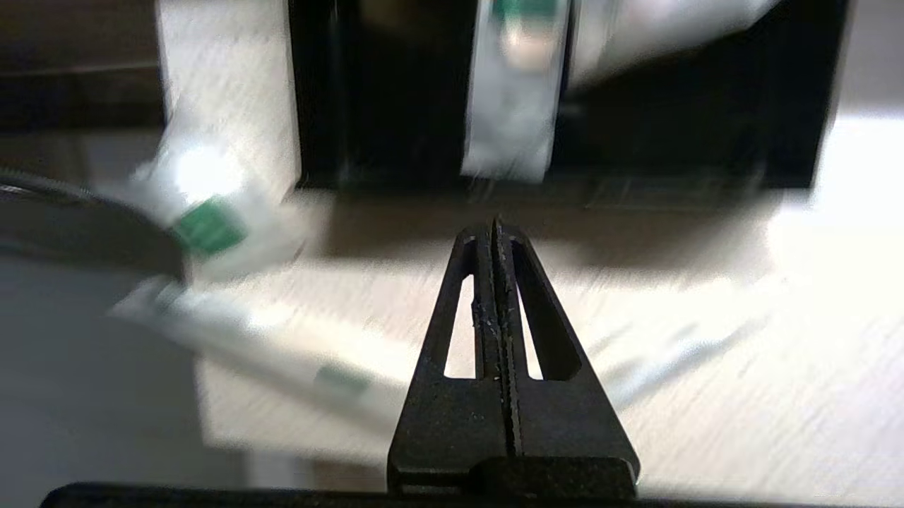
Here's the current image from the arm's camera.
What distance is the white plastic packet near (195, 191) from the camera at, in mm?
229 mm

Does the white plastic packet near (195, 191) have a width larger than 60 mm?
no

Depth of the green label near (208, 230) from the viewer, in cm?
23.5 cm

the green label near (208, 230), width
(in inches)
1.3 in

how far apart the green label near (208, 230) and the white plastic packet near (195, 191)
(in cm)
2.0 cm

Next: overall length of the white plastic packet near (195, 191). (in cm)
7.8 cm

